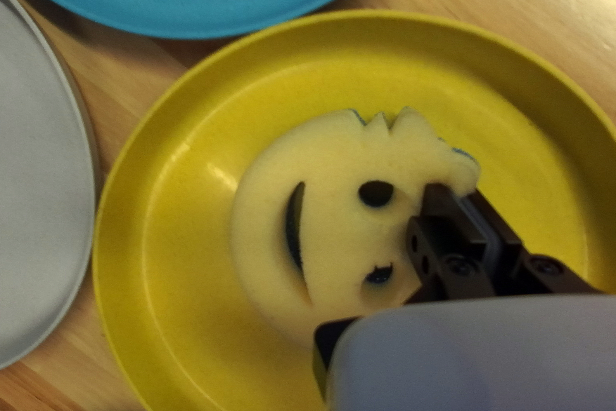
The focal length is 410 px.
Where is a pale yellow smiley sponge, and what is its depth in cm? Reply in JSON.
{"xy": [329, 194], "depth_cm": 16.6}
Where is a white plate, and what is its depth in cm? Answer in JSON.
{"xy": [3, 174], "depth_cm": 22.5}
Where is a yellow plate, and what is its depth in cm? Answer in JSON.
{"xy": [367, 60], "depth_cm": 17.9}
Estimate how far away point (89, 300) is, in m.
0.240
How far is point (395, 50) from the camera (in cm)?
17.3
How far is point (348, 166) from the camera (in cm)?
16.2
